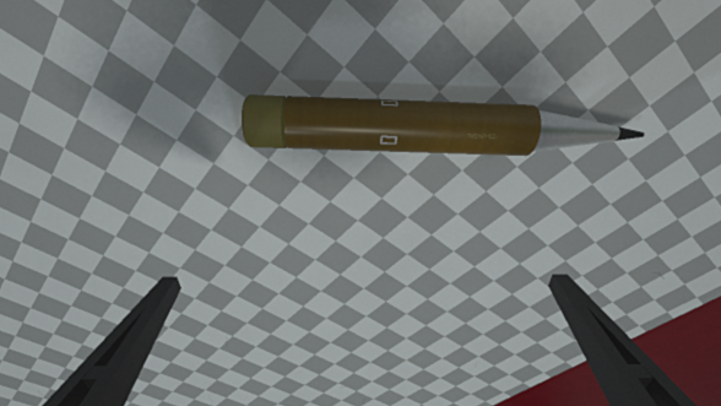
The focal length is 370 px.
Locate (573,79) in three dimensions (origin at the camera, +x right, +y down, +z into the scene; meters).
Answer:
(0.069, -0.040, 0.124)

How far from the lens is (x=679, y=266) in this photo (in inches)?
6.86

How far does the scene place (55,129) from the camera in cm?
13.0

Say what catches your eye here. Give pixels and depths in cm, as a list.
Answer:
- marker (415, 126): 11.5 cm

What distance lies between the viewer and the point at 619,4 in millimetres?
112

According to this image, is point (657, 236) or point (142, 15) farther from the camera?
point (657, 236)

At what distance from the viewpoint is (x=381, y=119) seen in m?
0.114

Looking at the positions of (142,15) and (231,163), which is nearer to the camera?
(142,15)

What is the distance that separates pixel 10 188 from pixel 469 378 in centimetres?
24.4

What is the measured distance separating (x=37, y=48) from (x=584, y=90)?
174mm

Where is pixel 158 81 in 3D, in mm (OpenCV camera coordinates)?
(-65, -39, 121)

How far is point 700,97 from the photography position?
12.8cm

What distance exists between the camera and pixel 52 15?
0.110 m

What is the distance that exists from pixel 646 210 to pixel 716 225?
0.034 m

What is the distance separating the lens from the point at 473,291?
0.181m

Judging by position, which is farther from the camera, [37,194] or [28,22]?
[37,194]

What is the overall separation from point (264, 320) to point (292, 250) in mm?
52

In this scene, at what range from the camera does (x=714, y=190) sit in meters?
0.150
